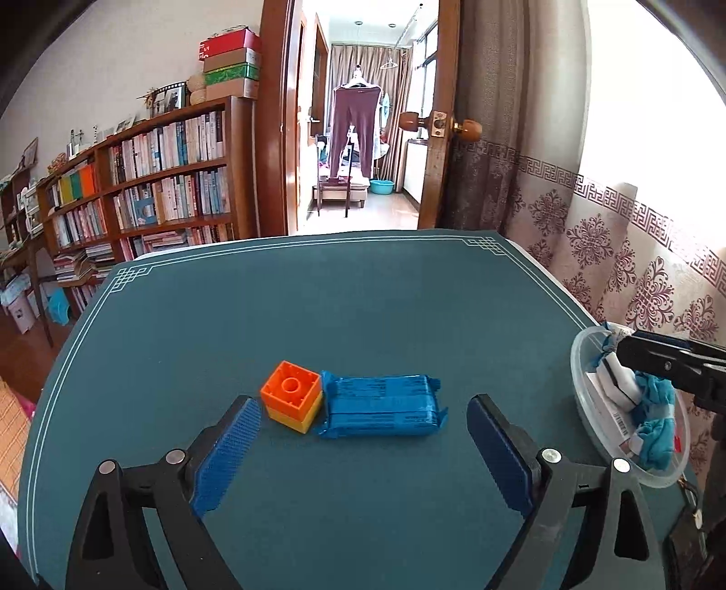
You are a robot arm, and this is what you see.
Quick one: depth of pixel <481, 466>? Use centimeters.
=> around 18.3 centimetres
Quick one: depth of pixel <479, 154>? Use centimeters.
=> around 70.2 centimetres
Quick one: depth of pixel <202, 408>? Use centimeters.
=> around 20.2 centimetres
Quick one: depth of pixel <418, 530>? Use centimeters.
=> around 14.6 centimetres
